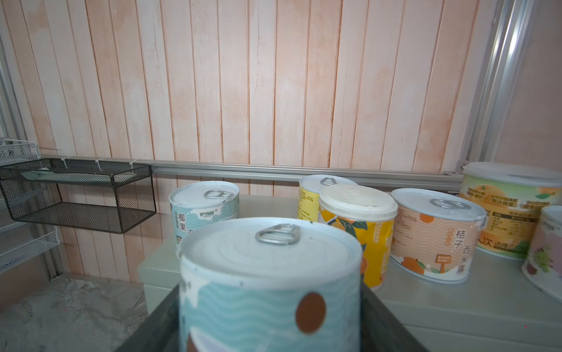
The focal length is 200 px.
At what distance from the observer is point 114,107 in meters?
0.55

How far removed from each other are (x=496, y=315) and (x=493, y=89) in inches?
15.96

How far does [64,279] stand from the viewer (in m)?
0.66

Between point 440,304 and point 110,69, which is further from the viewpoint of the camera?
point 110,69

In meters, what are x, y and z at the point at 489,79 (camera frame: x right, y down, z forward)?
(0.420, -0.164, 0.370)

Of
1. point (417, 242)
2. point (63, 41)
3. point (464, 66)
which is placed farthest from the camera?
point (63, 41)

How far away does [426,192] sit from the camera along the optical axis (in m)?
0.23

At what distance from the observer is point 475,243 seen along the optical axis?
0.18 metres

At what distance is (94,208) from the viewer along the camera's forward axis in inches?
21.64

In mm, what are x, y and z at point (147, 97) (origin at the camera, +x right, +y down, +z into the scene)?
(-325, -190, 532)

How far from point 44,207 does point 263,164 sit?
2.106ft

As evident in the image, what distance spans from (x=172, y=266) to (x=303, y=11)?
51.0 centimetres

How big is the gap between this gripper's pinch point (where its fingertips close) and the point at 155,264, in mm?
163

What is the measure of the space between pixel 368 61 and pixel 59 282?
1.09m

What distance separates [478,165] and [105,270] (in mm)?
987

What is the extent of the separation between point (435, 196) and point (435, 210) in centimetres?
5.1

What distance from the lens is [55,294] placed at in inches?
23.56

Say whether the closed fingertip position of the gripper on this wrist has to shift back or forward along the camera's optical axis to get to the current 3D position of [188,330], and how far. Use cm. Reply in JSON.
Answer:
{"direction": "back", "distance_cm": 3.7}

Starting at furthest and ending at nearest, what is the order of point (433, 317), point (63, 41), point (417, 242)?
1. point (63, 41)
2. point (417, 242)
3. point (433, 317)

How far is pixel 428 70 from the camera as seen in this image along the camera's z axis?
0.41 meters

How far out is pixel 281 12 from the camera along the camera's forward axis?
0.44 m

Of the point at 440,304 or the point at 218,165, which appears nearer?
the point at 440,304

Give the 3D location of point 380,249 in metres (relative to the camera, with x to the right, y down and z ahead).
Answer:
(0.094, 0.060, 0.162)

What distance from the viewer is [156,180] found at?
0.58 metres

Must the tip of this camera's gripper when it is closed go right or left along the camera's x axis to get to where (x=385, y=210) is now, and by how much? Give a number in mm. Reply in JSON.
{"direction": "right", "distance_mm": 96}

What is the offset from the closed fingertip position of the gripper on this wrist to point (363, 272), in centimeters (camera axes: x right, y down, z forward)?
(8.2, 2.9, 7.0)

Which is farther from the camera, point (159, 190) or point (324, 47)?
point (159, 190)
